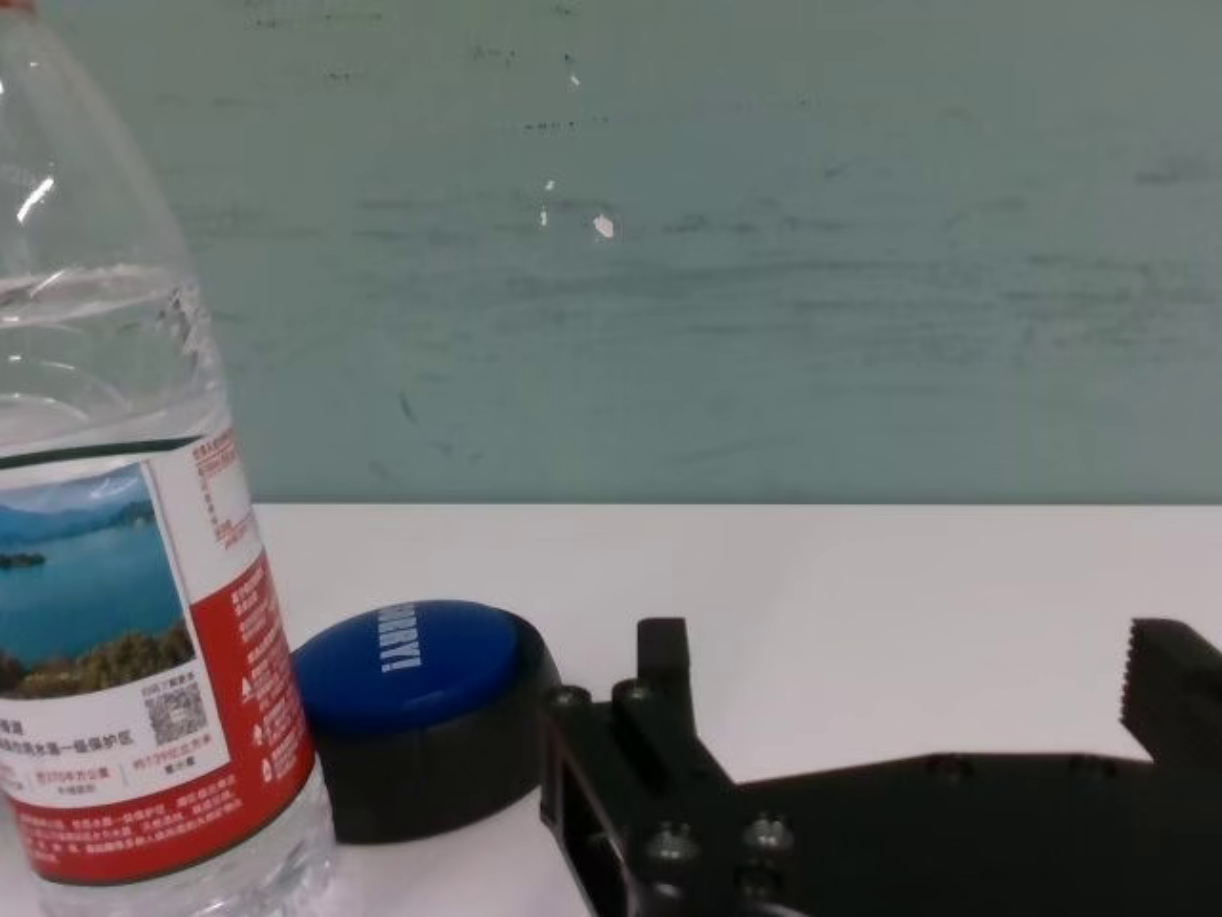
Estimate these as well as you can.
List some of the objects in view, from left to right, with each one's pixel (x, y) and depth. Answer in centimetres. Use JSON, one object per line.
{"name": "clear plastic water bottle", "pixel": [157, 757], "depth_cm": 22.7}
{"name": "blue push button", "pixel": [403, 667], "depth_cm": 30.8}

